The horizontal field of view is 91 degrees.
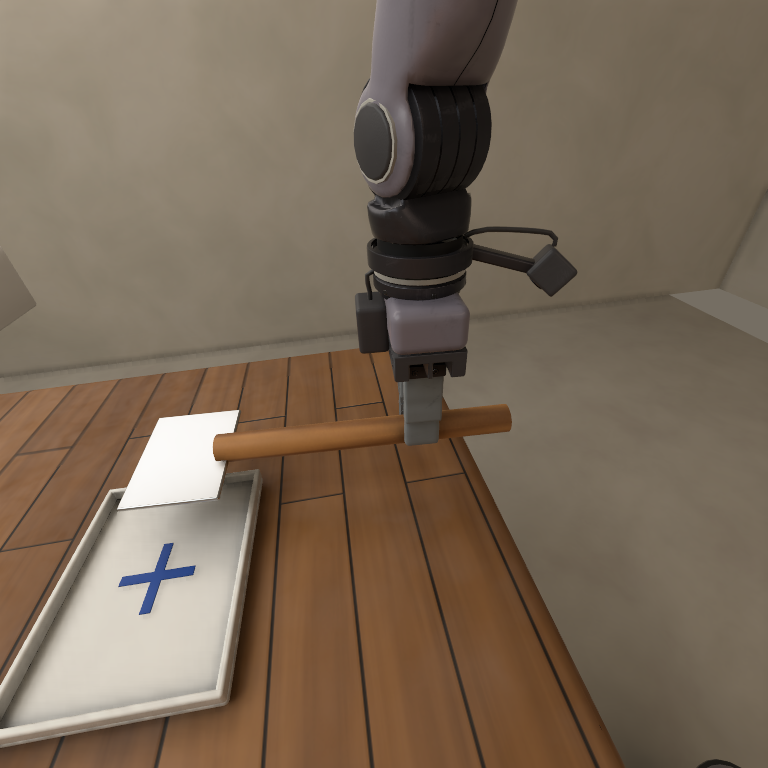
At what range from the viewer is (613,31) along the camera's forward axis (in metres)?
1.55

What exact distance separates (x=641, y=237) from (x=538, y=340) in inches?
33.95

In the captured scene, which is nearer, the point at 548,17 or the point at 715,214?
the point at 548,17

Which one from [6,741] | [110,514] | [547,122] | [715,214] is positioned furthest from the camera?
[715,214]

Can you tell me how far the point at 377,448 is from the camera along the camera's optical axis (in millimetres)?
406

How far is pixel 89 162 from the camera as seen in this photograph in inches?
59.50

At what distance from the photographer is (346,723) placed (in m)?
0.22

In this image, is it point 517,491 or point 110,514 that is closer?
point 110,514

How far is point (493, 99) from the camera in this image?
5.311ft

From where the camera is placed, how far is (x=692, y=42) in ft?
5.32

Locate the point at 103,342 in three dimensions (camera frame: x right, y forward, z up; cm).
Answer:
(-143.2, 193.3, 21.2)

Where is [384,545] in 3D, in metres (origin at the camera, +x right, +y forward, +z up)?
(0.000, 0.315, -0.134)

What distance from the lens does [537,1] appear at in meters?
1.46

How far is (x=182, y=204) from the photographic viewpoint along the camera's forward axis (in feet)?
5.40

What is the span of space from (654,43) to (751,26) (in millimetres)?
444

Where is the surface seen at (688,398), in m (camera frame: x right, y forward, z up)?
(1.244, 1.547, -0.059)

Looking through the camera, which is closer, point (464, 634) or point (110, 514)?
point (464, 634)

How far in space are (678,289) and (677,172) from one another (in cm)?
72.4

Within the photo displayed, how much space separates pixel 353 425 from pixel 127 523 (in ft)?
0.72

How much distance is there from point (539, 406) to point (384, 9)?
154.9 centimetres

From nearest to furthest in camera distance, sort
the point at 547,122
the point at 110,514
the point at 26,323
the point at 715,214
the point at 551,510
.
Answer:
1. the point at 110,514
2. the point at 551,510
3. the point at 547,122
4. the point at 26,323
5. the point at 715,214

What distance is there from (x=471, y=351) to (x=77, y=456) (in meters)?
1.72

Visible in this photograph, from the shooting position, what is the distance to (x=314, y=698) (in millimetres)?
235
